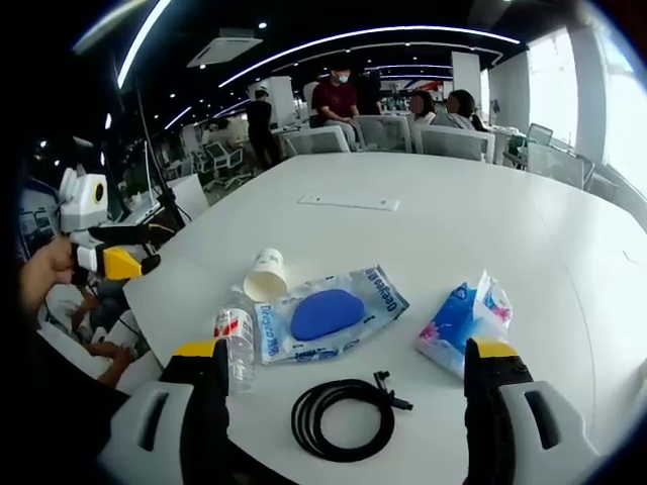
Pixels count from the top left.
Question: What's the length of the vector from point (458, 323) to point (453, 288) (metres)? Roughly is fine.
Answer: 0.10

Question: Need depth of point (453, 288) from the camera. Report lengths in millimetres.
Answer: 330

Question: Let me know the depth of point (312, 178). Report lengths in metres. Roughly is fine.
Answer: 0.86

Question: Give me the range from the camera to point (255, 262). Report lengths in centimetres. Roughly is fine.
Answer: 37

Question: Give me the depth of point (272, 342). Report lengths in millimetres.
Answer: 293

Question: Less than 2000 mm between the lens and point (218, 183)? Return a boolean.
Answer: False

